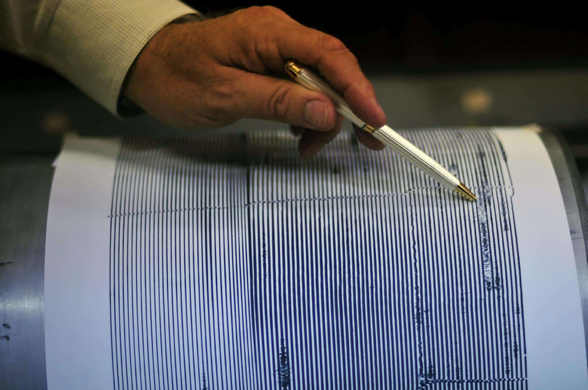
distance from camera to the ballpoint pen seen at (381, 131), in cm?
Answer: 45.2 cm
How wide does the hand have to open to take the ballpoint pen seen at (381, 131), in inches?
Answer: 0.3 in
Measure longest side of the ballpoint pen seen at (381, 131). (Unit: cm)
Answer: 13.2 cm
